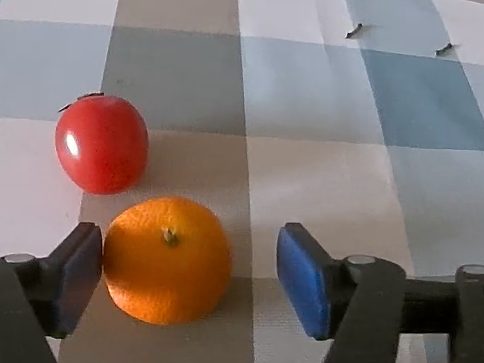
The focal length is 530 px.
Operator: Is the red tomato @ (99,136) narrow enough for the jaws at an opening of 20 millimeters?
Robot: No
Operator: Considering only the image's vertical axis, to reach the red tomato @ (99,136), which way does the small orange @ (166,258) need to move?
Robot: Up
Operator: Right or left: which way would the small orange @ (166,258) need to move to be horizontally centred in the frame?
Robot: Right
